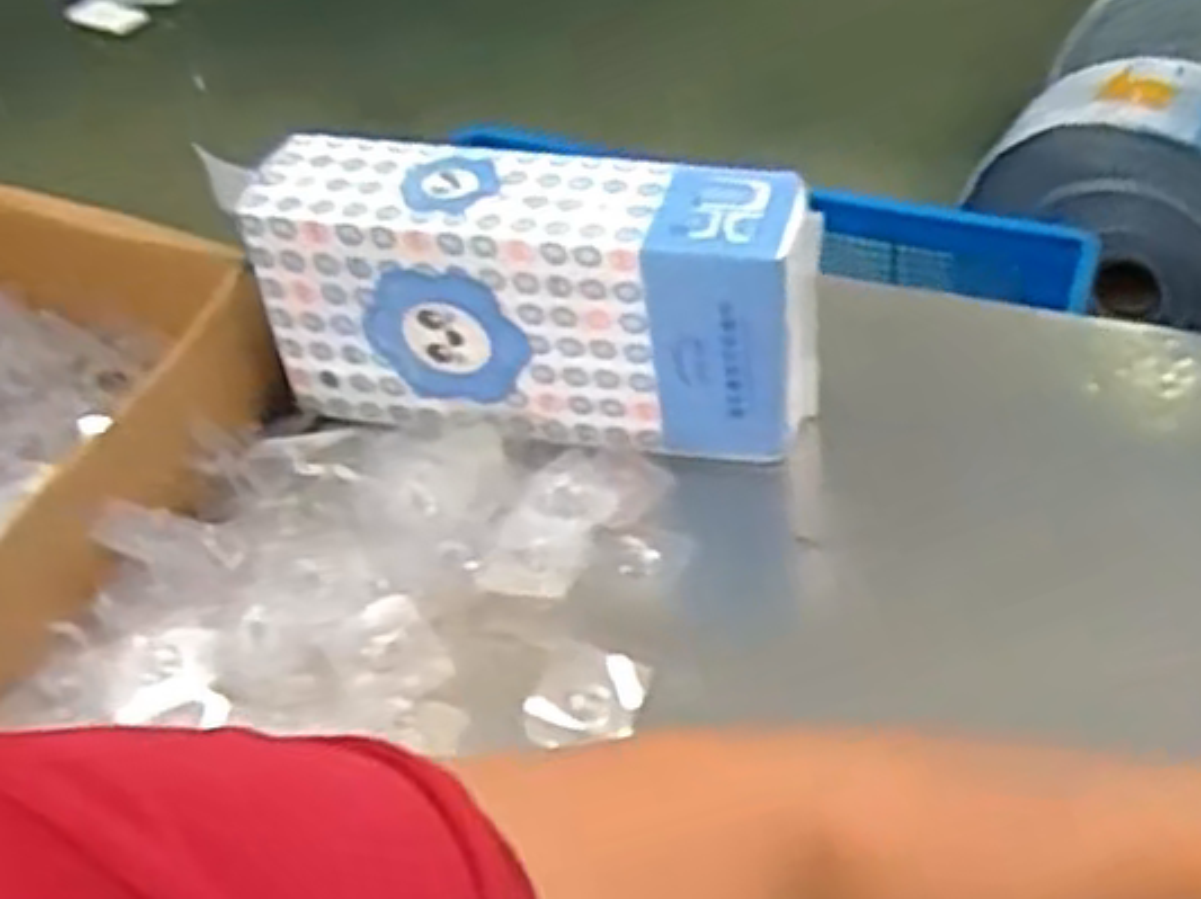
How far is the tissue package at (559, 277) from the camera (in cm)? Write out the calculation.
Edge pixels: (254, 273), (814, 320)
Real size ≈ 33.1 cm
Size in pixels = √((814 - 254)² + (320 - 273)²) = 562 px
Focal length ≈ 1490 px
Depth = focal length · real size / size in pixels = 1490 · 33.1 / 562 = 87.8 cm
